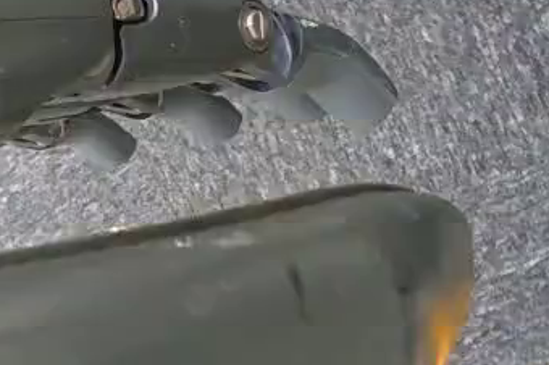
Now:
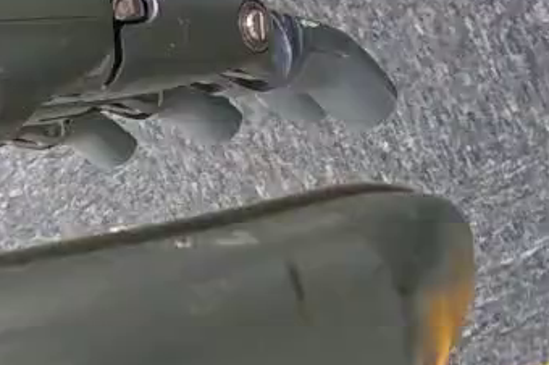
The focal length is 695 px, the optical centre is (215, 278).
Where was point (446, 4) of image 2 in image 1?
[454, 11]
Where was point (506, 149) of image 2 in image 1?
[511, 159]
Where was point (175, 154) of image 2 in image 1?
[178, 154]
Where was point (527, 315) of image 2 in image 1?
[528, 325]
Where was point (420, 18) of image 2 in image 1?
[427, 25]
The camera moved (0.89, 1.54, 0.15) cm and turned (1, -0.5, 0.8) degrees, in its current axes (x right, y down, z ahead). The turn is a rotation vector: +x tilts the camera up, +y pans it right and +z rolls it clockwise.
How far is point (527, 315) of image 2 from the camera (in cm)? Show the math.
Same point in image 1: (528, 325)
Lens distortion: small
With the camera's turn undone = (528, 325) rotated by (-1, 0.5, -0.8) degrees = (536, 333)
Shift in y = 333 − 315 = 18 px
Pixels from centre = 333 − 278 = 55 px
Depth = (focal length × move down − pixels from centre × move ahead) / shift = (695 × 1.54 − 55 × 0.15) / 18 = (1070.3 − 8.25) / 18 = 1062.05 / 18 = 59.0 cm
